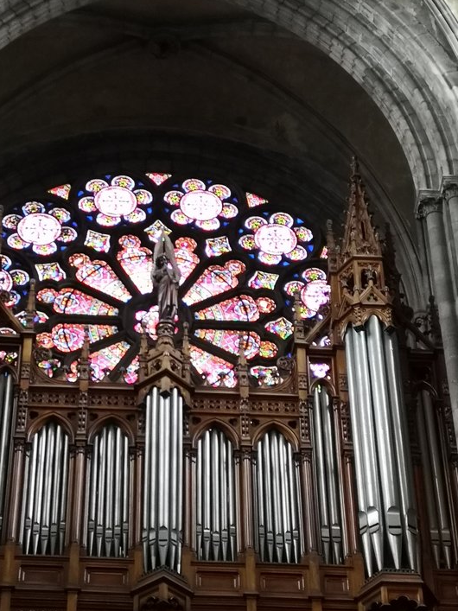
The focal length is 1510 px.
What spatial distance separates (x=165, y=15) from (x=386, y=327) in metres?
5.68

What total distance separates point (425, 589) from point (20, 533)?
3.89 metres

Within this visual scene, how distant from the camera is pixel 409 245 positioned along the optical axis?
61.2ft

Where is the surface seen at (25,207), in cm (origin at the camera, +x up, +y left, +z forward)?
(126, 263, 1951)

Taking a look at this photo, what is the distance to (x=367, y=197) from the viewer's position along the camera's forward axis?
19.0 meters

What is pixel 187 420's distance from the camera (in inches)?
611

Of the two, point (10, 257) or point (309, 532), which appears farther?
point (10, 257)

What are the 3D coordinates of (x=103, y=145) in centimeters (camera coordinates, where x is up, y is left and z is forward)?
(213, 168, 2020)

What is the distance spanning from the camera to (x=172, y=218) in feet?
64.6

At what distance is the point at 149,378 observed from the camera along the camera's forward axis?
51.0 ft

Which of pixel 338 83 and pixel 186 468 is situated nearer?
pixel 186 468

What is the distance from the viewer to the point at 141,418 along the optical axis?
50.5ft

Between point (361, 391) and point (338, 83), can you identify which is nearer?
point (361, 391)

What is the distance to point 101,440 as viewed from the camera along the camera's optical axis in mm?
15336

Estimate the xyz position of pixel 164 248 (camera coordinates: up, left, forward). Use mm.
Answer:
(651, 736, 17293)

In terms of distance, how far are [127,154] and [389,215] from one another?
371cm

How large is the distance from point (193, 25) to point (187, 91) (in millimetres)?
1069

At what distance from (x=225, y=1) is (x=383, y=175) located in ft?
9.77

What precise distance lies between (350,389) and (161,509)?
2425 millimetres

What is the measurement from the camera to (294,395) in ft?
52.2

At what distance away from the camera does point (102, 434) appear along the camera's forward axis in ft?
50.5
